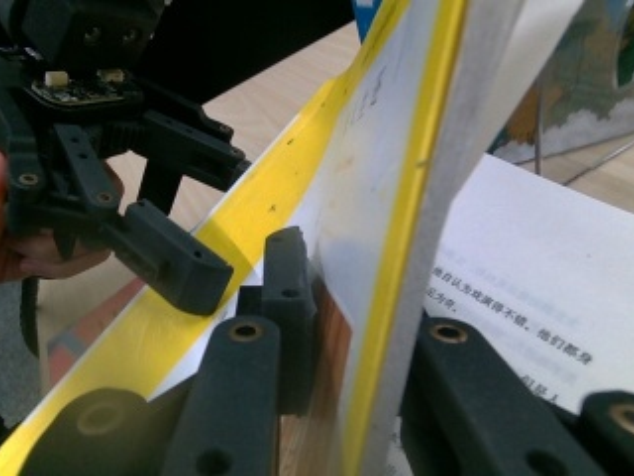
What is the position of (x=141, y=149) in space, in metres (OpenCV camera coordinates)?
(-0.083, -0.042, 0.197)

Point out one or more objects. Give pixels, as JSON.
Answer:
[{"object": "book", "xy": [389, 246]}]

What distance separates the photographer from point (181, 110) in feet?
0.71

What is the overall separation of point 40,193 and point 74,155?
2.2 cm

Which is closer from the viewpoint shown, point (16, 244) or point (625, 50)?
point (16, 244)

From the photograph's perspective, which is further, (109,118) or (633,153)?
(633,153)

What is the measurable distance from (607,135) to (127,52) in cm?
28.6

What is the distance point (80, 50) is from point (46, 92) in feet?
0.07

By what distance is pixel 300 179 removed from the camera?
6.92 inches

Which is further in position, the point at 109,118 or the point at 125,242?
the point at 109,118

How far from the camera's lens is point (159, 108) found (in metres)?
0.21

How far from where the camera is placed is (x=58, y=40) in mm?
160

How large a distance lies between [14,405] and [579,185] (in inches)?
56.23

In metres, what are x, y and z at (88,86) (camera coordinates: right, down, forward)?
(-0.099, -0.066, 0.179)

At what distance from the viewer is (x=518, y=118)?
272 millimetres

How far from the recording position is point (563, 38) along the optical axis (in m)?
0.25

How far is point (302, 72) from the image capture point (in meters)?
0.49

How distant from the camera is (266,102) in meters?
0.46
